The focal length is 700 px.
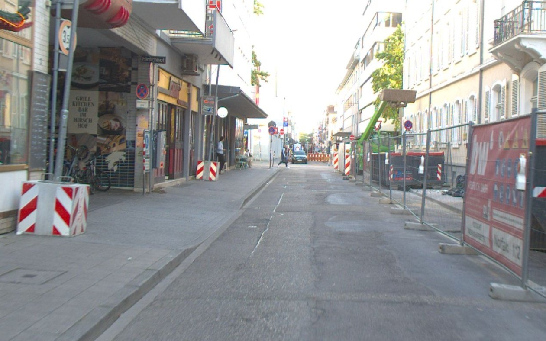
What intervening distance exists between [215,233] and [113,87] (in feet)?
29.1

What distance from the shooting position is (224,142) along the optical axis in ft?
116

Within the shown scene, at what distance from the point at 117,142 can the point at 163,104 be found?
3.31 m

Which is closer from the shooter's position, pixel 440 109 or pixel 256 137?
pixel 440 109

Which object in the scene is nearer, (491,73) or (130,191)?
(130,191)

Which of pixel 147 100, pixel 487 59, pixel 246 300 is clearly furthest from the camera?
pixel 487 59

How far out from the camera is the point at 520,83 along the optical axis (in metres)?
22.8

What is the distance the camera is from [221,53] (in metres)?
24.0

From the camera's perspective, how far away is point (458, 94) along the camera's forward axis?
3279 cm

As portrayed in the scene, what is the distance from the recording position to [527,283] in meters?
7.50

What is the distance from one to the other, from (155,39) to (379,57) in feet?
173

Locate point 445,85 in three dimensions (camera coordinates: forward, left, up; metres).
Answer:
(35.98, -9.02, 4.21)

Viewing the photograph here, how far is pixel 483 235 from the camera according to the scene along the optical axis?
9.88 meters

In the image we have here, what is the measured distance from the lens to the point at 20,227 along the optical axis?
35.8 ft

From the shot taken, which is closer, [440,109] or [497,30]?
[497,30]

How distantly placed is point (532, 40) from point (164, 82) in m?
11.3

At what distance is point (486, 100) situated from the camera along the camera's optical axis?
27.3 metres

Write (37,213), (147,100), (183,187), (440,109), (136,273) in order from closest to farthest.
(136,273)
(37,213)
(147,100)
(183,187)
(440,109)

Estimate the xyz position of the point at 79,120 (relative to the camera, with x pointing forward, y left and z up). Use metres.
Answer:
(20.63, 5.59, 1.39)

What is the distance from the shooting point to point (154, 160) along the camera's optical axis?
800 inches

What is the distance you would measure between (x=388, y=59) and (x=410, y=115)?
24049 mm

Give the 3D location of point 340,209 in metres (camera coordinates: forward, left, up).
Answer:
(17.84, -1.74, -0.96)

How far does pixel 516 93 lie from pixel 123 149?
12.9 meters
